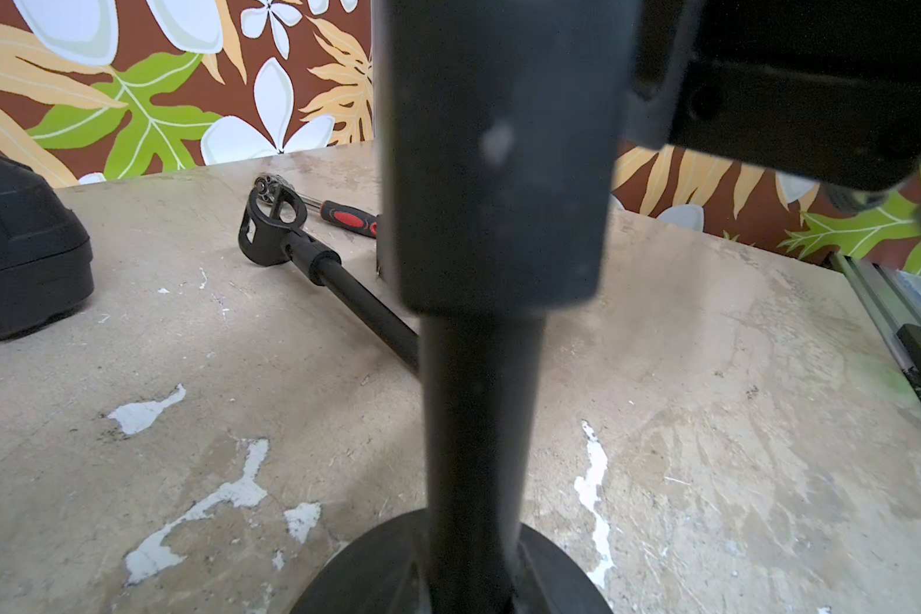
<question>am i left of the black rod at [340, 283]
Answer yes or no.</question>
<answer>no</answer>
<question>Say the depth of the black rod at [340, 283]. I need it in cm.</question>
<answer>24.8</answer>
